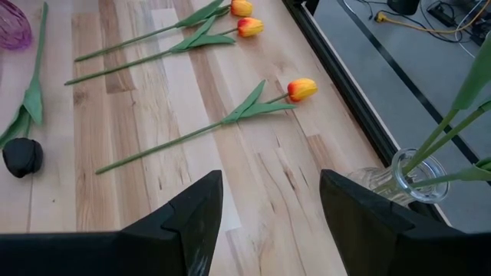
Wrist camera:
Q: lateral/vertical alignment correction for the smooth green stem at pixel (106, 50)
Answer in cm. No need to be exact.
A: Left 24 cm, then up 5 cm
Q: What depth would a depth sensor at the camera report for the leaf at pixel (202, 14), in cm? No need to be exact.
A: 46 cm
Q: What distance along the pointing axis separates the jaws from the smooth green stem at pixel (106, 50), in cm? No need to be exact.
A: 33 cm
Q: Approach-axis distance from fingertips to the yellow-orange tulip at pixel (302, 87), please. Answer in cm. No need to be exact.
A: 29 cm
